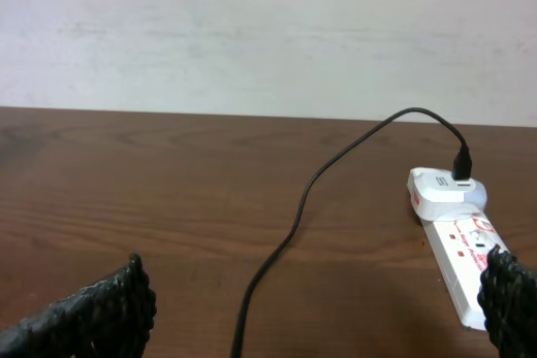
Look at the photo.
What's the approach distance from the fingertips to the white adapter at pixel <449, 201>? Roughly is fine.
8 in

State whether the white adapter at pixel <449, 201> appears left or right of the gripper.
right

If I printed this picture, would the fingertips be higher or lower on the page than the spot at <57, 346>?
higher

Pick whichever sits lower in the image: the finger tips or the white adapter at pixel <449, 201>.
the finger tips

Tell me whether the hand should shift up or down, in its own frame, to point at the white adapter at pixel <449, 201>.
down

